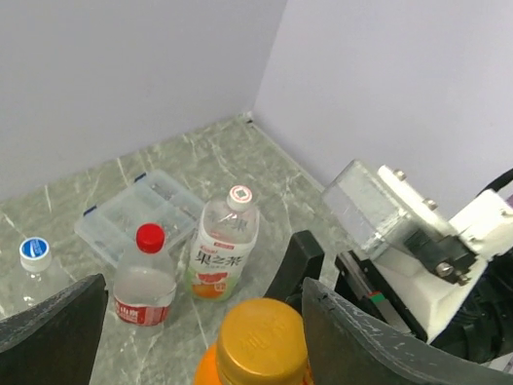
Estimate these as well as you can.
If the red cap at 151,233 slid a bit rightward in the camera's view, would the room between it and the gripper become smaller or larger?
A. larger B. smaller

B

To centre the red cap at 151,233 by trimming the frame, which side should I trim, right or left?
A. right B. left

A

